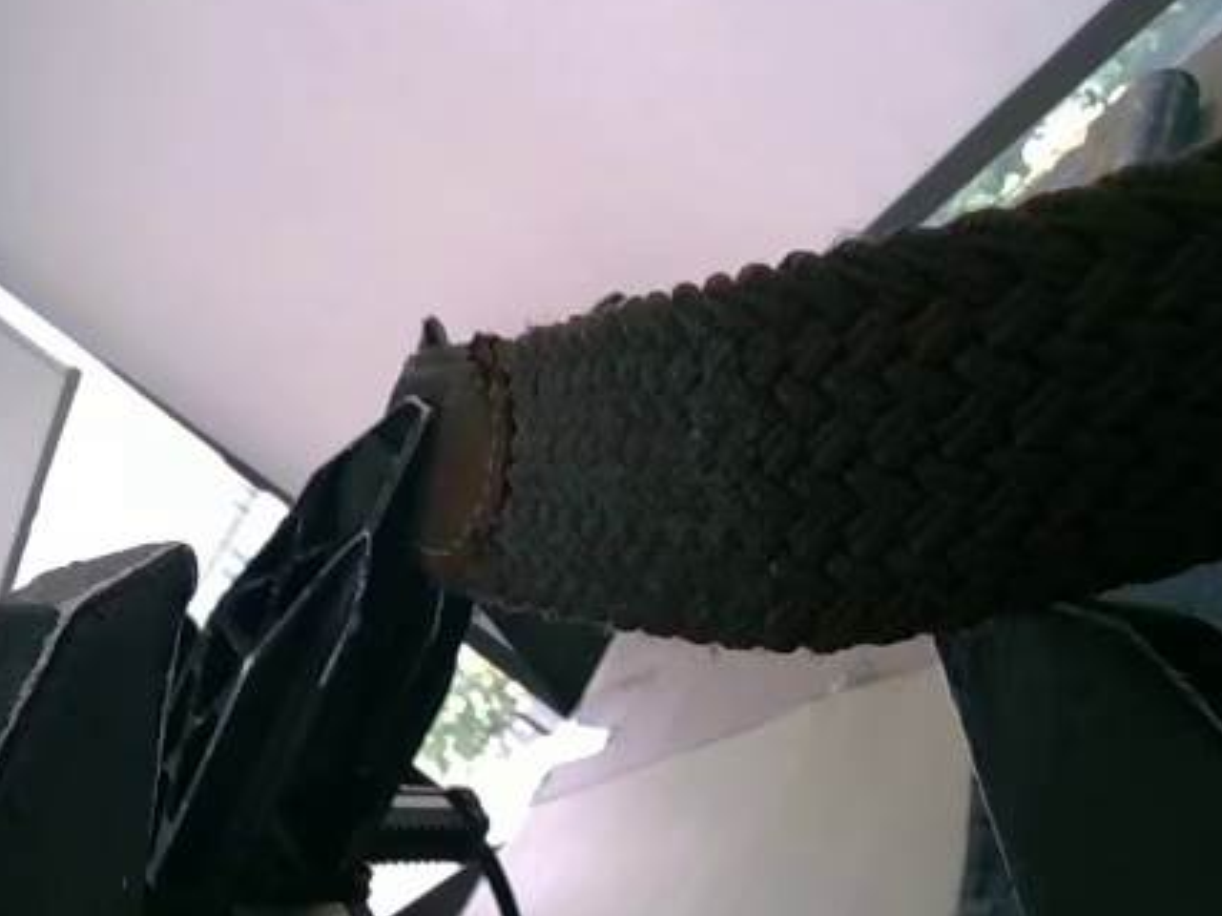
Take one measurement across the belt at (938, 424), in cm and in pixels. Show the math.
Physical span ≈ 2.4 cm
Edge pixels: (892, 236), (986, 616)
Span in the image = sqrt((986 - 892)^2 + (616 - 236)^2) = 391 px
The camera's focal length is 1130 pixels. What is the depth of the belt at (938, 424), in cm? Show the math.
Depth = focal length * physical span / span in the image = 1130 * 2.4 / 391 = 6.9 cm
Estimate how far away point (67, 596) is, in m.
0.078
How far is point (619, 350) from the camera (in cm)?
8.3
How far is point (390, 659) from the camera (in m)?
0.152
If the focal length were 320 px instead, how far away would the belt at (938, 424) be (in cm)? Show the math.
Depth = focal length * physical span / span in the image = 320 * 2.4 / 391 = 2.0 cm
